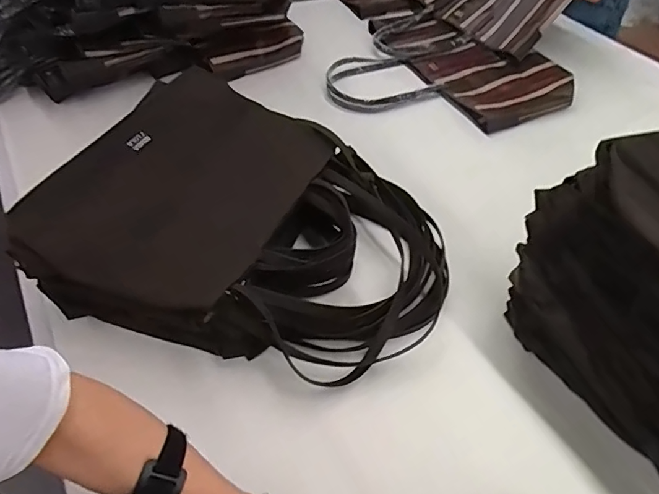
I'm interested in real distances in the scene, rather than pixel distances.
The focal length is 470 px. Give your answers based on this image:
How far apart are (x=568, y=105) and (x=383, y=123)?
392mm

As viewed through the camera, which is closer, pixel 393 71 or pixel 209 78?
pixel 209 78

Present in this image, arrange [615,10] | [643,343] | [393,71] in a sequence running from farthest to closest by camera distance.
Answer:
[615,10]
[393,71]
[643,343]

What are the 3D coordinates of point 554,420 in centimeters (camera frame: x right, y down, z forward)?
(32.1, 24.6, 67.5)

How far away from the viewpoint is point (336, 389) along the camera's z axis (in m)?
0.598

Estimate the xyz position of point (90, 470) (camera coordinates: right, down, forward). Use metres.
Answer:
(-0.186, 0.174, 0.381)

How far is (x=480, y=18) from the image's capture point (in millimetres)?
1172

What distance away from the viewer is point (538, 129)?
3.133ft

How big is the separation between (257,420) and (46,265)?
0.999 ft

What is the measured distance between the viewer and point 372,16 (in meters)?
1.228

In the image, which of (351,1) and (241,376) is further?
(351,1)

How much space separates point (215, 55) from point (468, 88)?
1.821 feet

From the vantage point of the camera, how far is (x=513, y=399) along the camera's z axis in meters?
0.683

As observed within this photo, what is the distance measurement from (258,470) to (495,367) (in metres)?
0.355

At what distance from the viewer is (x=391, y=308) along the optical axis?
63.6 centimetres

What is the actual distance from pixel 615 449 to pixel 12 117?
1173 mm

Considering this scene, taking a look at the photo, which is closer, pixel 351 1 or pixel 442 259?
pixel 442 259

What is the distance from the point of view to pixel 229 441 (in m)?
0.592

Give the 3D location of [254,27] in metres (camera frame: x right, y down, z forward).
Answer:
(-0.163, -0.475, 1.012)

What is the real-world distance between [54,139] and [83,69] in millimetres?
188

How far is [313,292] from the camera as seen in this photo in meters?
0.680

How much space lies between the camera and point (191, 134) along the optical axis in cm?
70.0

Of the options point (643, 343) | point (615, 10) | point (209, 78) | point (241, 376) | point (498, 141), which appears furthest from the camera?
point (615, 10)
